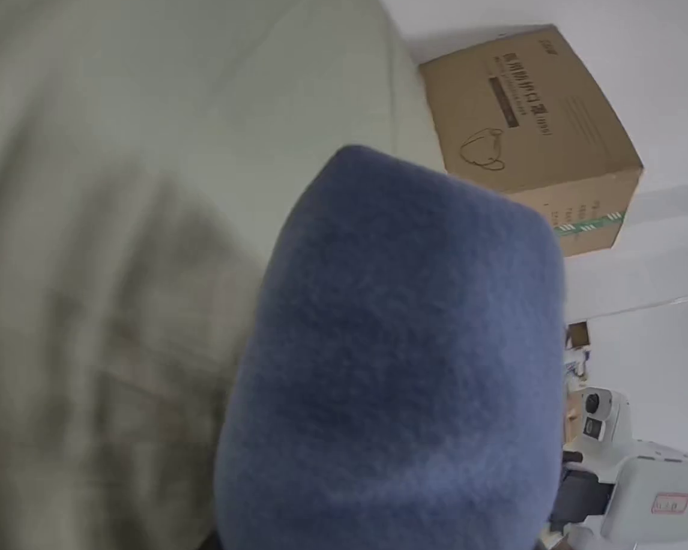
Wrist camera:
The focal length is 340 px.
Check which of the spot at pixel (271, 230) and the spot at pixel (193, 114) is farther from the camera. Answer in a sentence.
I'd go with the spot at pixel (271, 230).
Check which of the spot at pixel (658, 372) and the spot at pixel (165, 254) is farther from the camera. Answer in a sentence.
I'd go with the spot at pixel (658, 372).
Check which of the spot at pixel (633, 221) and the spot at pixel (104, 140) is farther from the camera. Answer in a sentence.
I'd go with the spot at pixel (633, 221).
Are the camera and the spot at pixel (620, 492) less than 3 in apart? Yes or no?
No
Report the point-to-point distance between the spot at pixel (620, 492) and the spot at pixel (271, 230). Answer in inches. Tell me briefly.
About 9.8 in apart.
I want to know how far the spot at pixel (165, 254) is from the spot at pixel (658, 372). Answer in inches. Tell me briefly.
Around 142.8 in.
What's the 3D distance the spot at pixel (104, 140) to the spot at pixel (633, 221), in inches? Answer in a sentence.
The distance is about 112.9 in.
